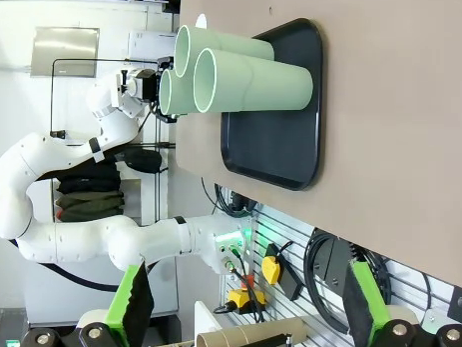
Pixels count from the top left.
spatial distance the black tray located at x=270, y=146 to the pale mint-green plastic cup located at x=232, y=83 - 20.7 cm
the pale mint-green plastic cup located at x=232, y=83 grasp width - 7.3 cm
camera-to-black tray distance - 63.4 cm
the pale mint-green plastic cup located at x=232, y=83 end-to-end length - 17.2 cm
